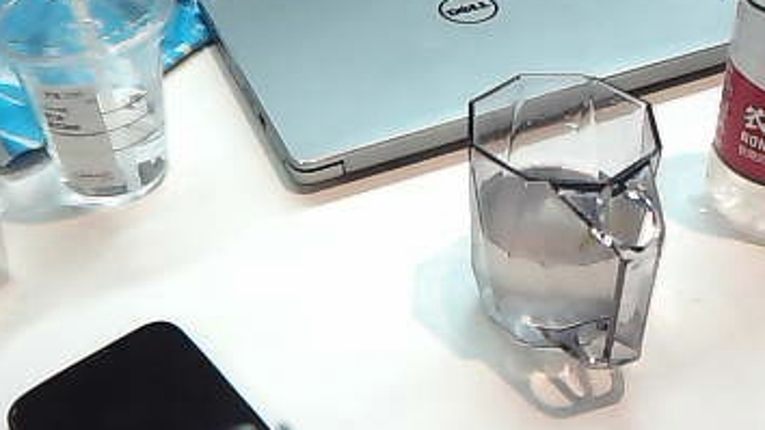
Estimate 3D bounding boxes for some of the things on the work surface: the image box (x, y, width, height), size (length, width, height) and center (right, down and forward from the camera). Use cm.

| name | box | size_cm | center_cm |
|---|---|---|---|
| clear drinking glass | [469, 73, 197, 292] | [9.3, 7.7, 10.2] | [7.5, 0.7, 43.3] |

